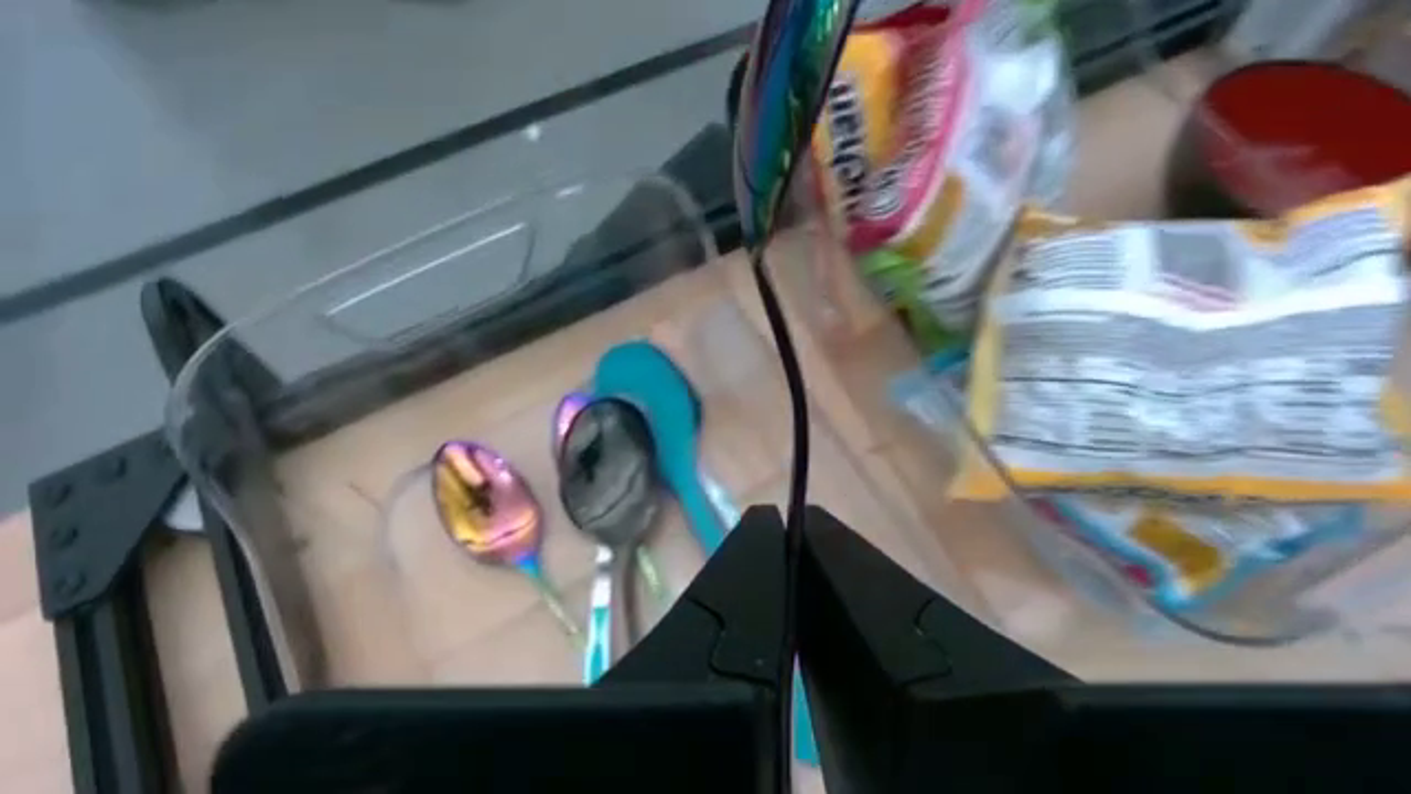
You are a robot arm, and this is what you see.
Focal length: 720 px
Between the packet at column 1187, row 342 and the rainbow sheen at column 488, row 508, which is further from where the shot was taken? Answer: The rainbow sheen
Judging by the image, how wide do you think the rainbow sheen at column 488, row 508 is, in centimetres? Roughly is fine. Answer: 4 centimetres
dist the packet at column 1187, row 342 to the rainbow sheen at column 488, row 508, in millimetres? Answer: 249 millimetres
